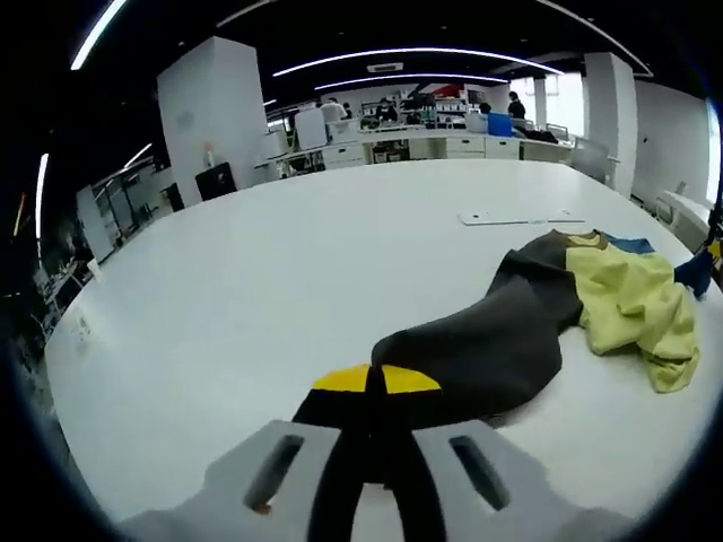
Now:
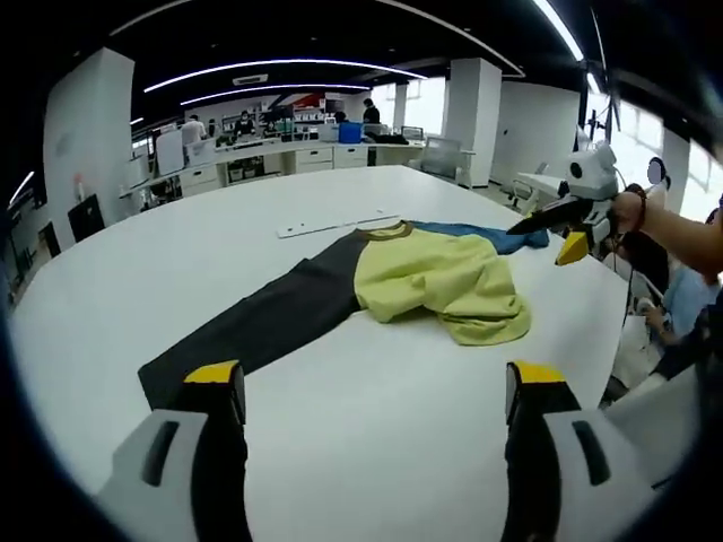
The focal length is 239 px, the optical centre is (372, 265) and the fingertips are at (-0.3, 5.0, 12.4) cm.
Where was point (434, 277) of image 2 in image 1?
[651, 306]
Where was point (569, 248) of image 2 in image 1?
out of view
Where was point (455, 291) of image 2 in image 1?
[664, 325]
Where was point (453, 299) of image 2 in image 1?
[661, 336]
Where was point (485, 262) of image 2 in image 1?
[681, 291]
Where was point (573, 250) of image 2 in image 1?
out of view
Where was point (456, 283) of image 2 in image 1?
[666, 316]
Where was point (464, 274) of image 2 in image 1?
[670, 305]
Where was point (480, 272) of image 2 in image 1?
[678, 303]
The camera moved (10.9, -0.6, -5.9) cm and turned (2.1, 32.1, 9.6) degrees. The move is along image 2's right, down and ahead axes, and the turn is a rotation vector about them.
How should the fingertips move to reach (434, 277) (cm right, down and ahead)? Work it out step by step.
In image 1: (651, 306)
Lens distortion: too large to triangulate
Depth by eye ≈ 29.2 cm
Right of the camera ≈ 7.8 cm
Down from the camera ≈ 1.4 cm
From the fingertips = (right, down, depth) - fingertips = (7.8, 1.4, 29.2) - (-0.3, 5.0, 12.4) = (8.1, -3.6, 16.8) cm
If I closed now, would that point be between the fingertips? no
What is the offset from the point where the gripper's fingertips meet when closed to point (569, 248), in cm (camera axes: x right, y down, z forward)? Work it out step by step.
In image 1: out of view, so can't triangulate
Depth by eye ≈ 19.0 cm
Right of the camera ≈ 21.2 cm
Down from the camera ≈ -1.8 cm
From the fingertips = (right, down, depth) - fingertips = (21.2, -1.8, 19.0) - (-0.3, 5.0, 12.4) = (21.5, -6.8, 6.6) cm
If I closed now, would that point be between the fingertips? no
